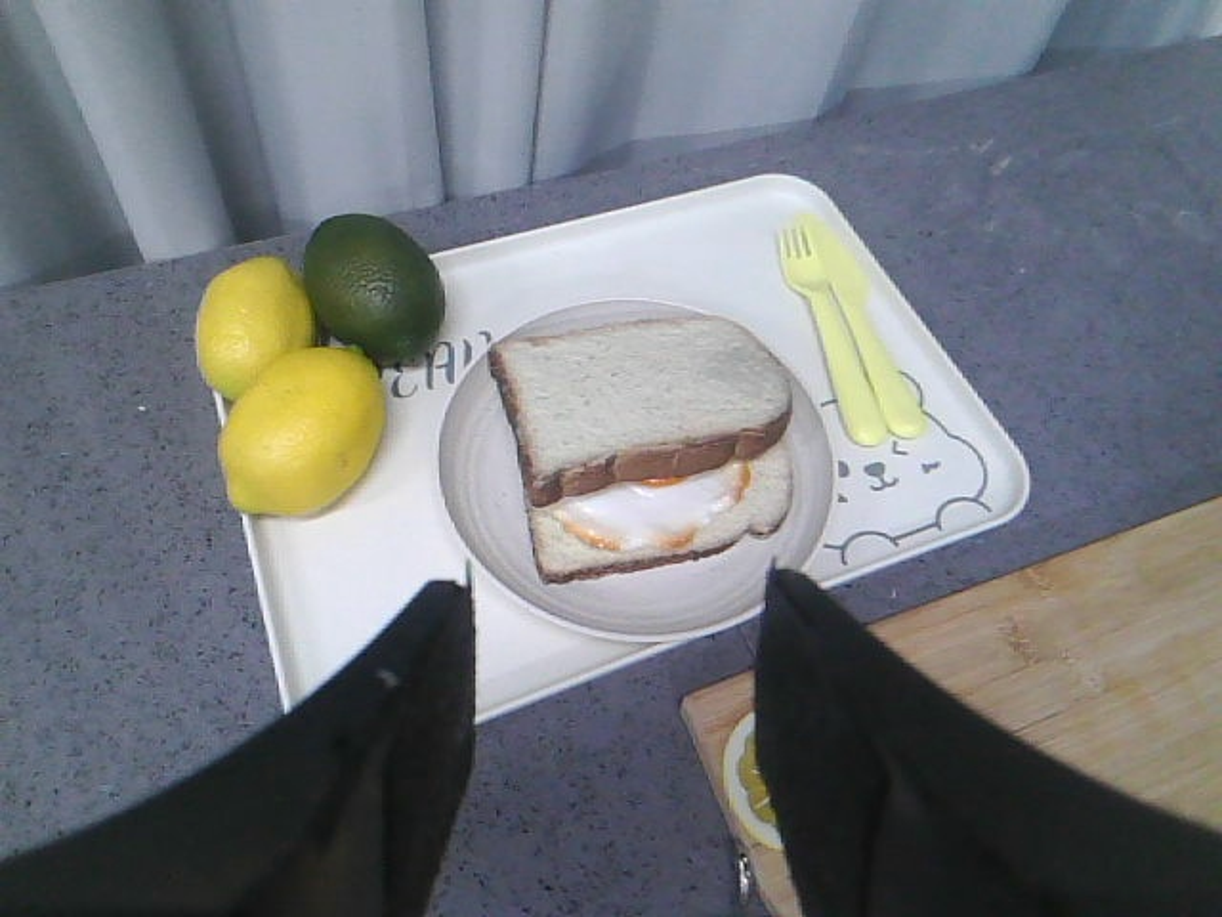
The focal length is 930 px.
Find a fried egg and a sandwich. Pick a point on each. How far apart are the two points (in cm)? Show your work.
Fried egg: pixel (663, 511), depth ≈ 44.5 cm
Sandwich: pixel (646, 421), depth ≈ 43.6 cm
Offset in the image plane ≈ 4.4 cm
Depth offset = 44.5 - 43.6 = 0.9 cm
Distance = √(offset in the image plane² + depth offset²) = √(4.4² + 0.9²) = 4.5 cm
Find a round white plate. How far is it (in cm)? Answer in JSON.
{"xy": [697, 597], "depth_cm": 44.4}
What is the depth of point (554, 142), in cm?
59.1
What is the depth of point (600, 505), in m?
0.441
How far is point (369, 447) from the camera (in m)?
0.446
